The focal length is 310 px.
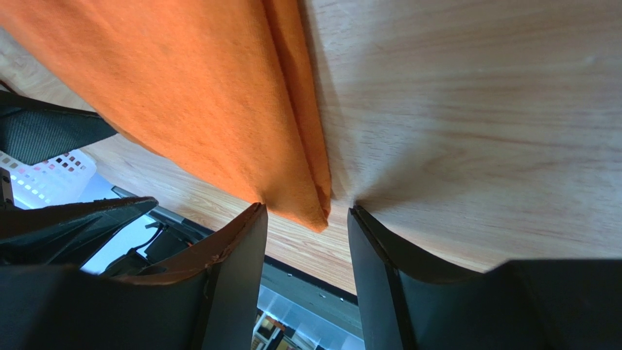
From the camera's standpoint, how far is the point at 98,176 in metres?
0.610

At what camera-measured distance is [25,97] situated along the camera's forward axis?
0.205m

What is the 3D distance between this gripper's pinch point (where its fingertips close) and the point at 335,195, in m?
0.016

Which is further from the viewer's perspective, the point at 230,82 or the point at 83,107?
the point at 83,107

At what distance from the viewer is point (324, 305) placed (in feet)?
1.186

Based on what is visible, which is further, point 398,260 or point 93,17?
point 93,17

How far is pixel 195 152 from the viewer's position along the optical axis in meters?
0.158

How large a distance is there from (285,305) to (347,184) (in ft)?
1.527

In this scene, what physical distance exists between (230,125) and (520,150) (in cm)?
9.5

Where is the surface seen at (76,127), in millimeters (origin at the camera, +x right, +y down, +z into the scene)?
(-169, -34, 227)

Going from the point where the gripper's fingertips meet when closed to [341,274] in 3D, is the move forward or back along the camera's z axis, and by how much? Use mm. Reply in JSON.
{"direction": "forward", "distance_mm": 95}

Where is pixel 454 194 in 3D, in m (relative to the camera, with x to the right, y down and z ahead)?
(0.049, 0.007, 0.104)

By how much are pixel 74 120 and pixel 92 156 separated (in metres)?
0.355

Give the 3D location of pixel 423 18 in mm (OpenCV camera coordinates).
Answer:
(25, -34, 68)

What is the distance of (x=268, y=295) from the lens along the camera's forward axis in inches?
22.72

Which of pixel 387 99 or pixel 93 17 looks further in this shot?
pixel 93 17

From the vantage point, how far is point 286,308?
584 millimetres

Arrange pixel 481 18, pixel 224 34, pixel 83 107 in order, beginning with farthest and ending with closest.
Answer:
pixel 83 107 → pixel 224 34 → pixel 481 18

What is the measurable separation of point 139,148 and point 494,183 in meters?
0.299

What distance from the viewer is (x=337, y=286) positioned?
10.99 inches

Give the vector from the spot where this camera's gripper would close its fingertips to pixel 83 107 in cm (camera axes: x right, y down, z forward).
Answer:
(-21.2, -8.0, 14.5)

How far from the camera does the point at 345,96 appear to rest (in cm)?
9.8

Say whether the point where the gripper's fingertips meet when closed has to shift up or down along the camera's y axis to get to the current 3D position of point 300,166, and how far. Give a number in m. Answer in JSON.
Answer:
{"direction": "up", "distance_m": 0.020}

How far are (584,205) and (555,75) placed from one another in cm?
4.0

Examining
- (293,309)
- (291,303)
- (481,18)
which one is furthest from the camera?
(293,309)

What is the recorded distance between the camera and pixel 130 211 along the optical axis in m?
0.208

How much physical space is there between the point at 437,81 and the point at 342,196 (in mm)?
79
